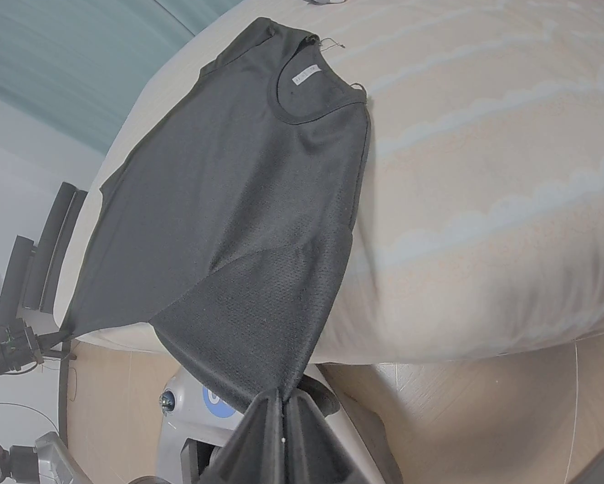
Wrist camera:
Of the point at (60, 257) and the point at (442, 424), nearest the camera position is the point at (442, 424).
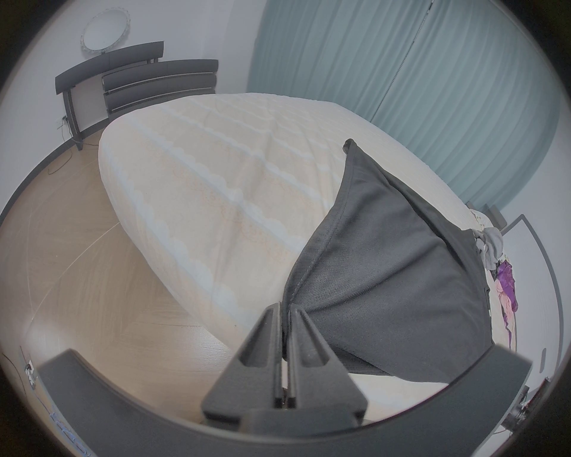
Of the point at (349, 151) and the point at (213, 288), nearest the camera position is the point at (213, 288).
